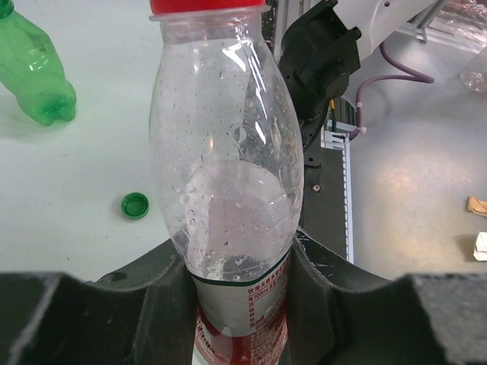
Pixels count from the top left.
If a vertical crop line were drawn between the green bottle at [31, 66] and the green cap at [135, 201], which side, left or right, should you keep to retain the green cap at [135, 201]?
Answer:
right
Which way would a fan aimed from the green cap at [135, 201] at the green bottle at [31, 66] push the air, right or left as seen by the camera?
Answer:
left
